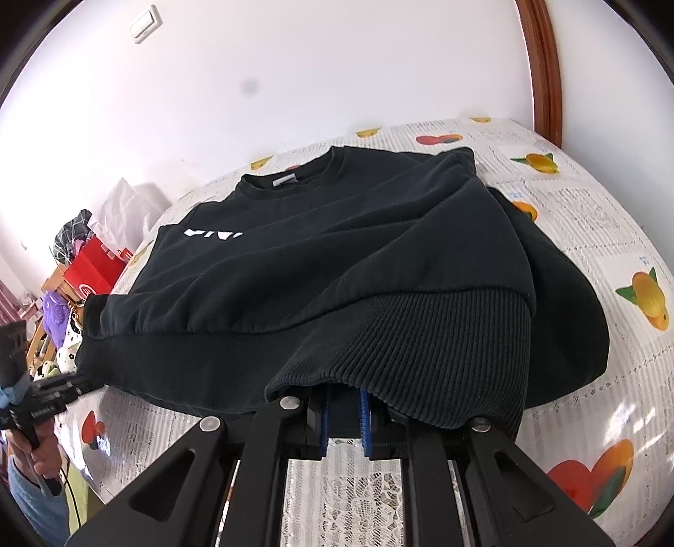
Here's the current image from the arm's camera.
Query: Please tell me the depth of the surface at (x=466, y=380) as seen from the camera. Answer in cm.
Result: Approx. 7.3 centimetres
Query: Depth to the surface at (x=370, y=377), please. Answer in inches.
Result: Approx. 3.1 inches
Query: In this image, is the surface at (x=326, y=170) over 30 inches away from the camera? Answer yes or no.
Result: No
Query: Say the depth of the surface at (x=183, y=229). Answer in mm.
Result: Approx. 371 millimetres
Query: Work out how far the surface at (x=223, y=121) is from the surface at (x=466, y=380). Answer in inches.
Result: Approx. 25.9 inches
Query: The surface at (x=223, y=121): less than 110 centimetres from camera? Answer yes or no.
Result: Yes
